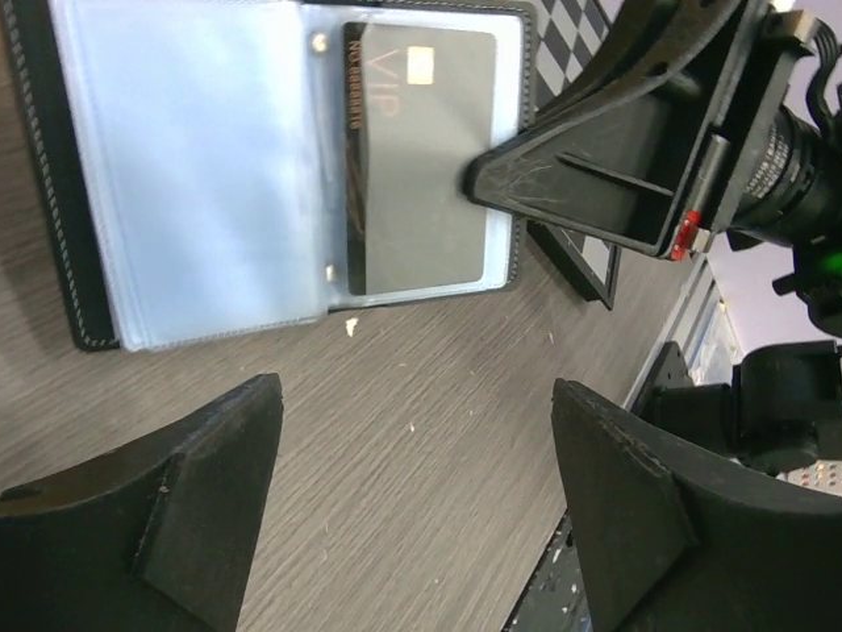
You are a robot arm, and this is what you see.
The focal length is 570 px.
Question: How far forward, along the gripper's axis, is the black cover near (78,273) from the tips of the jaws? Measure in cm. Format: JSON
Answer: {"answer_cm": 2.8}

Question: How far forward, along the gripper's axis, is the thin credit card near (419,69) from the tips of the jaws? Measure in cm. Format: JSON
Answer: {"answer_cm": 8.8}

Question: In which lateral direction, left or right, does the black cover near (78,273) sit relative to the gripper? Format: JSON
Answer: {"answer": "left"}

